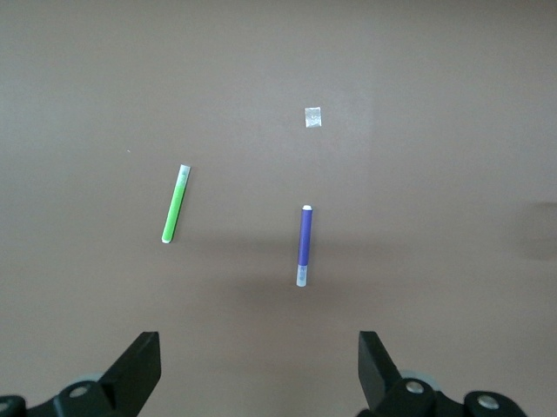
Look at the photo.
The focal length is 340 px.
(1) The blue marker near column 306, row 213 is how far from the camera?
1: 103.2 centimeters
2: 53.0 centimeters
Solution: 2: 53.0 centimeters
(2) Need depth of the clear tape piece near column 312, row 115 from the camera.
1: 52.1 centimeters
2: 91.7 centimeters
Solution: 1: 52.1 centimeters
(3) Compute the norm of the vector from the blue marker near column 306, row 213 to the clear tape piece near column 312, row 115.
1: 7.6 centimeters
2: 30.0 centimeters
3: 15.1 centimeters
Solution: 3: 15.1 centimeters
